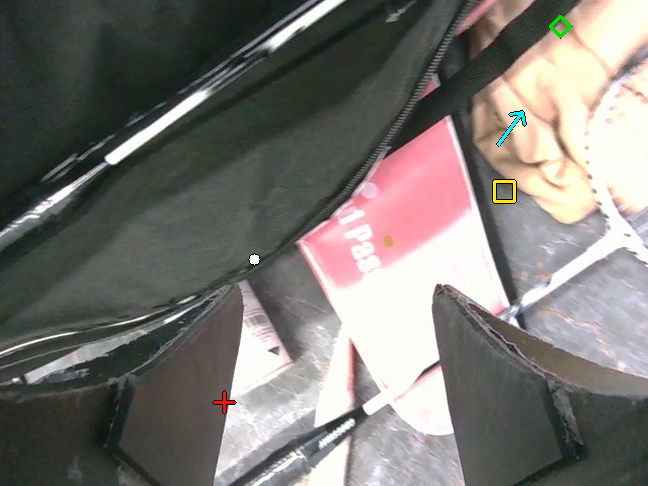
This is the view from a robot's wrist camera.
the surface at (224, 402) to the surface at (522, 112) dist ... 11 inches
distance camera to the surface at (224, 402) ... 5 inches
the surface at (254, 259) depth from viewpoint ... 10 inches
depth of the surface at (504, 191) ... 13 inches
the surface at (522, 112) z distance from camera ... 12 inches
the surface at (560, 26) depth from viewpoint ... 12 inches
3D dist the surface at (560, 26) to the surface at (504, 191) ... 5 inches
